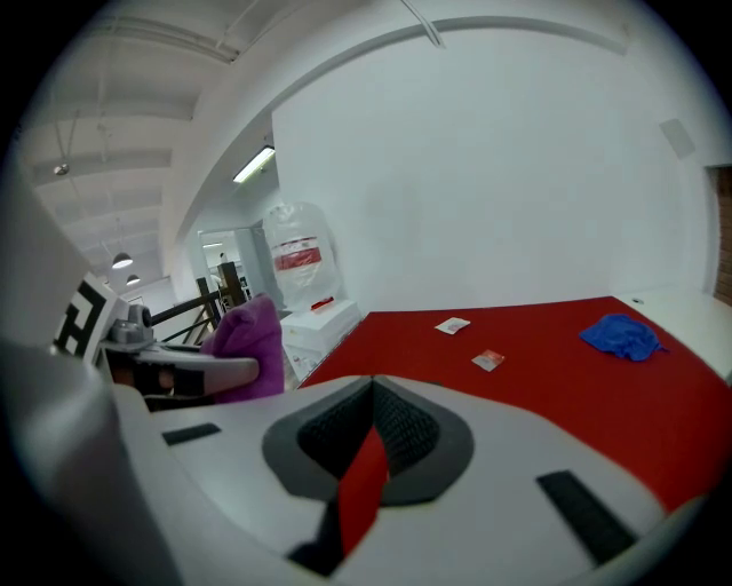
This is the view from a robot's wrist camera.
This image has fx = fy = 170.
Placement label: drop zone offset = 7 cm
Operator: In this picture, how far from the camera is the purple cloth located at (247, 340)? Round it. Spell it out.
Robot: Fourteen centimetres
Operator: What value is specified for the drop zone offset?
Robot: The specified drop zone offset is 7 cm.
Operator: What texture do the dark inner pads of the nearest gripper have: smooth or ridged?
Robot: Ridged
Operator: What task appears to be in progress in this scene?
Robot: A robotic gripper system appears to be handling cloths at a table.
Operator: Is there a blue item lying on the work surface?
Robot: Yes, there is.
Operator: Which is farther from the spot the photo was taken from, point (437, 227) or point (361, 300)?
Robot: Point (361, 300)
